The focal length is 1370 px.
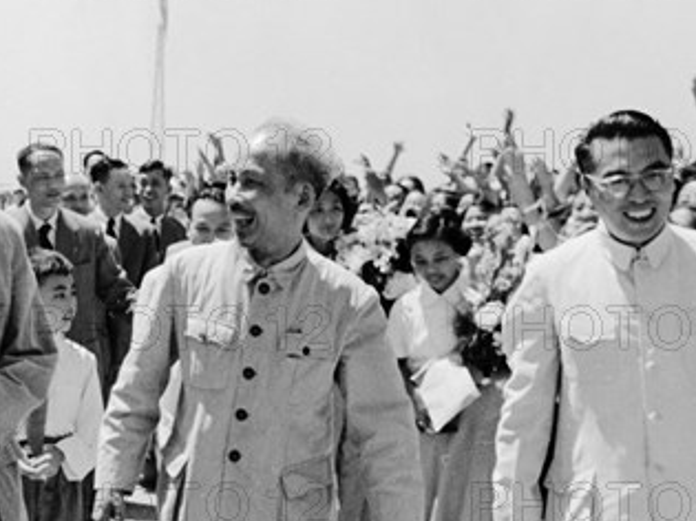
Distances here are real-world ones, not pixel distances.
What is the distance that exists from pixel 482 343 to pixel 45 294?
225cm

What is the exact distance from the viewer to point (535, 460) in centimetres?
387

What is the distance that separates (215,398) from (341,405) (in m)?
0.41

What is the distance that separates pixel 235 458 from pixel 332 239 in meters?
3.72

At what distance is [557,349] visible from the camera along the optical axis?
3.90 meters

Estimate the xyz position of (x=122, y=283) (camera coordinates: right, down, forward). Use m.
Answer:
(-1.25, 0.13, 7.59)

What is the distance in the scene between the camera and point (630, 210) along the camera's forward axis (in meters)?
3.85

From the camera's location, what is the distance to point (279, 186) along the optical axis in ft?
12.5

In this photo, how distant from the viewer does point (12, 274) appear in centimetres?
350

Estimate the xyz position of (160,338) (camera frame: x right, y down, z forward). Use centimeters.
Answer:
(-54, 23, 394)

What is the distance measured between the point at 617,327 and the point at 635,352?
0.08 m

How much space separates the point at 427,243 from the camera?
6.36 m

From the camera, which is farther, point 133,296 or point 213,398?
point 133,296

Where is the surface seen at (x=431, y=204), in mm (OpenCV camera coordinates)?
(398, -268, 6595)

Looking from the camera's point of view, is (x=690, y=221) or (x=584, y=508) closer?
(x=584, y=508)

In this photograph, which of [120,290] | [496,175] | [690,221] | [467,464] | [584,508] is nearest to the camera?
[584,508]

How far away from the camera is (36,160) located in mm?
6747

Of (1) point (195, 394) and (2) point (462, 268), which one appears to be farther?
(2) point (462, 268)

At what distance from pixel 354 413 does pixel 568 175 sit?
4208 mm

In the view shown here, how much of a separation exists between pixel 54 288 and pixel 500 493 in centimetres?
191

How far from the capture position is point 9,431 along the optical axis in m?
3.33

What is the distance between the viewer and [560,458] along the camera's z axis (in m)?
3.89

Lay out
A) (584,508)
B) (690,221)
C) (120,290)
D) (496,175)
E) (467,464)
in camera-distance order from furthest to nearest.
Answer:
(496,175)
(120,290)
(467,464)
(690,221)
(584,508)
